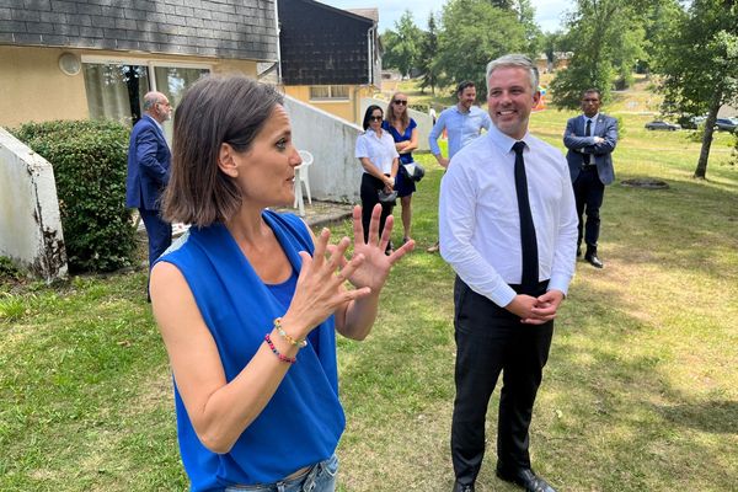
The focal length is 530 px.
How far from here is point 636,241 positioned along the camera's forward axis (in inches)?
296

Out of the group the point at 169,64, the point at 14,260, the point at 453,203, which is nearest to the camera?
the point at 453,203

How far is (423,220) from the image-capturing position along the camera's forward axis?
8.25 meters

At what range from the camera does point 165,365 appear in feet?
13.2

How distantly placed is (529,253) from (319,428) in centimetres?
138

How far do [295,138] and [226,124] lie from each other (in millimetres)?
8455

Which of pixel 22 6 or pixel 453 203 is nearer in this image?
pixel 453 203

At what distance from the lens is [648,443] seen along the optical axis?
3213 millimetres

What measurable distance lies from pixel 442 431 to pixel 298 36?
18.4m

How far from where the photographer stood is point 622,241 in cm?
752

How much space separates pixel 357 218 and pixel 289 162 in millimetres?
248

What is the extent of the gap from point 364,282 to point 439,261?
4.99m

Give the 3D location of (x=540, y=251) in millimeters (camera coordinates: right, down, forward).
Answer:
(788, 25, 2430)

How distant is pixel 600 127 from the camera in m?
6.20

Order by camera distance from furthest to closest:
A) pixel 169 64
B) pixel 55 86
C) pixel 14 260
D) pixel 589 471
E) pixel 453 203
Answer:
pixel 169 64 > pixel 55 86 > pixel 14 260 > pixel 589 471 > pixel 453 203

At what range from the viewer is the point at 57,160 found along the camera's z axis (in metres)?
5.40

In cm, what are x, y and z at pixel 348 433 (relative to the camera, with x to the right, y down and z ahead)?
(-13, 117, 329)

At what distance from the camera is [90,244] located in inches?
224

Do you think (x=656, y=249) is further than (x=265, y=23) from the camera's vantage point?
No

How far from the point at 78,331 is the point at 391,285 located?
2983 millimetres

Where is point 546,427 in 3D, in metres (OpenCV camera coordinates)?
(1.13, 1.15, 3.36)

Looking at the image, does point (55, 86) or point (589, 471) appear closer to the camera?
point (589, 471)

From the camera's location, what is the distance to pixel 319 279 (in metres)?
1.15
